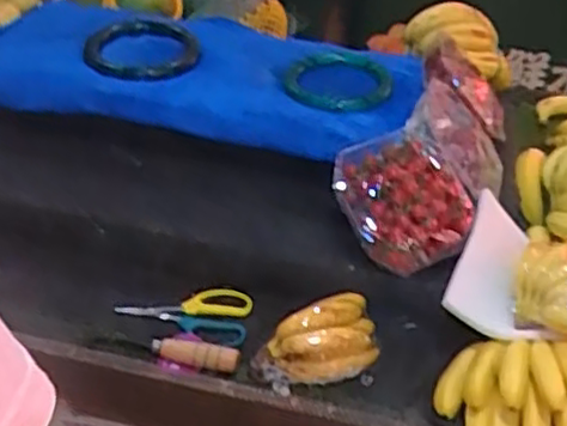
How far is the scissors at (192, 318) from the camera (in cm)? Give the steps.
Edge pixels: (115, 306), (243, 343)
Real span across the view ≈ 15.1 cm
Apparent span = √((243 - 115)² + (343 - 306)²) = 133 px
Focal length ≈ 790 px
Distance from the camera = focal length × real span / apparent span = 790 × 15.1 / 133 = 89.7 cm
